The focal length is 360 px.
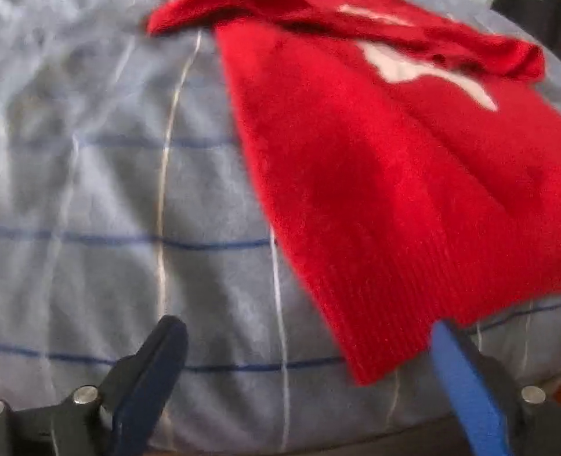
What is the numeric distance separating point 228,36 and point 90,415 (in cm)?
25.4

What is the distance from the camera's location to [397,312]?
0.14 m

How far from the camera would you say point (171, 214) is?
0.480 ft

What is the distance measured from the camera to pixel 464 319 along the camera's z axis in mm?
144

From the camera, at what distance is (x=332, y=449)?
14.5cm

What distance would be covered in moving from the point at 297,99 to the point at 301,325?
12.5 cm

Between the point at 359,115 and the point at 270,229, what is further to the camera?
the point at 359,115

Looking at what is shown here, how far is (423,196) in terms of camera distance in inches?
6.43

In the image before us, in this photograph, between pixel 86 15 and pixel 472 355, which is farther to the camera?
pixel 86 15

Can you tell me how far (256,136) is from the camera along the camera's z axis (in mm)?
171

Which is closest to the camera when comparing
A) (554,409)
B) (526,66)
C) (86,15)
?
(554,409)

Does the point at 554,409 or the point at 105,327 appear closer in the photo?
the point at 554,409

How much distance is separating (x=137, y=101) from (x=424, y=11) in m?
0.45

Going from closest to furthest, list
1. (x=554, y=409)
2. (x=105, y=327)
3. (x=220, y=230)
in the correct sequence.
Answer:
1. (x=554, y=409)
2. (x=105, y=327)
3. (x=220, y=230)

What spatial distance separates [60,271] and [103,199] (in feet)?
0.12

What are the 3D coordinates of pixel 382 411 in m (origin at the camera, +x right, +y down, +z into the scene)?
(0.043, 0.081, 0.138)

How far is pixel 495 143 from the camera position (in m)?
0.22

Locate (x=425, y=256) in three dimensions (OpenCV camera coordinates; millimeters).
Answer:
(65, 13, 152)

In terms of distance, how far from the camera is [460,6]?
57.4 cm

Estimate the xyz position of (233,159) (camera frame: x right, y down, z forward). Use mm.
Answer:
(-22, -32, 166)

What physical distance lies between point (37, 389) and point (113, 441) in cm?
7.6

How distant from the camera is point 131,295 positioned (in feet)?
0.42

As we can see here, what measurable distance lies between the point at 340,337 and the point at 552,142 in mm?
272
